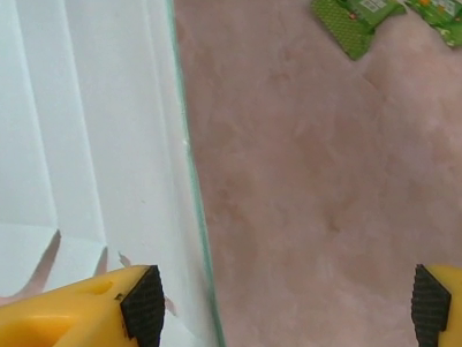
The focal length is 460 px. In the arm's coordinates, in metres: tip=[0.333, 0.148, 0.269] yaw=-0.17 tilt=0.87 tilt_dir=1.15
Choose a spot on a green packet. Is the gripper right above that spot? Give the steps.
Green packet: pixel (351, 20)
Spot straight below the gripper: (184, 295)
Error right in the image ≈ 0.133 m
Error up in the image ≈ 0.241 m
Image right, in the arm's axes = (cos(yaw), sin(yaw)) = (cos(-0.17), sin(-0.17)) = (0.986, -0.169)
Image up, in the arm's axes = (-sin(yaw), cos(yaw)) = (0.169, 0.986)
Move = error right * image right + error up * image up = 0.133 * (0.986, -0.169) + 0.241 * (0.169, 0.986) = (0.172, 0.215) m
Goal = tip + move = (0.333, 0.148) + (0.172, 0.215) = (0.505, 0.363) m
Distance to move = sqrt(0.172^2 + 0.215^2) = 0.275 m
Lined up (within 0.02 m)? 0.275 >= 0.02, so no
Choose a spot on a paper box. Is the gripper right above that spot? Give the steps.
Paper box: pixel (52, 135)
Spot straight below the gripper: (184, 295)
Error right in the image ≈ -0.081 m
Error up in the image ≈ 0.073 m
Image right, in the arm's axes = (cos(yaw), sin(yaw)) = (cos(-0.17), sin(-0.17)) = (0.986, -0.169)
Image up, in the arm's axes = (-sin(yaw), cos(yaw)) = (0.169, 0.986)
Move = error right * image right + error up * image up = -0.081 * (0.986, -0.169) + 0.073 * (0.169, 0.986) = (-0.068, 0.086) m
Goal = tip + move = (0.333, 0.148) + (-0.068, 0.086) = (0.265, 0.234) m
Distance to move = sqrt((-0.068)^2 + 0.086^2) = 0.110 m
Lined up (within 0.02 m)? 0.110 >= 0.02, so no
